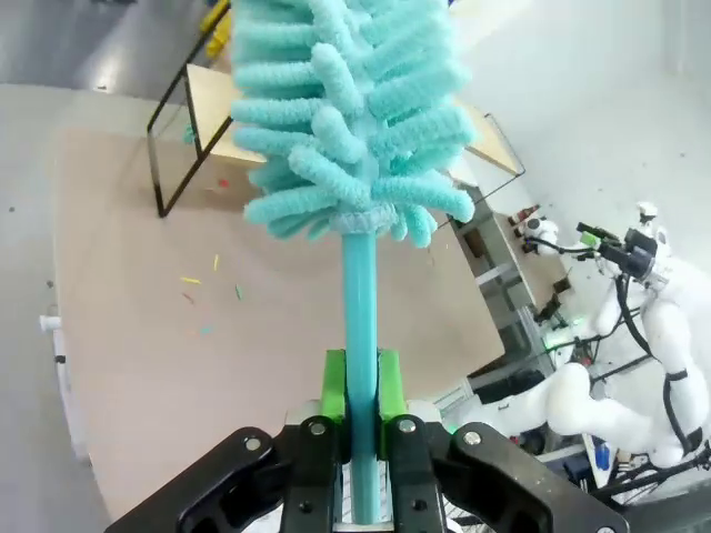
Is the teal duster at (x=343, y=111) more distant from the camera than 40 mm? Yes
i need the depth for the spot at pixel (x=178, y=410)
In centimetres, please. 49.0 cm
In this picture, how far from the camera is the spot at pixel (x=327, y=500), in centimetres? 8.0 cm
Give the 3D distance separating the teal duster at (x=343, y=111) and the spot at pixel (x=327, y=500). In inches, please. 3.6 in
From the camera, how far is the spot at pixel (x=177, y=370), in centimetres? 51.4 cm
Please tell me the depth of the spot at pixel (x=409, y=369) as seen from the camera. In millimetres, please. 869 mm
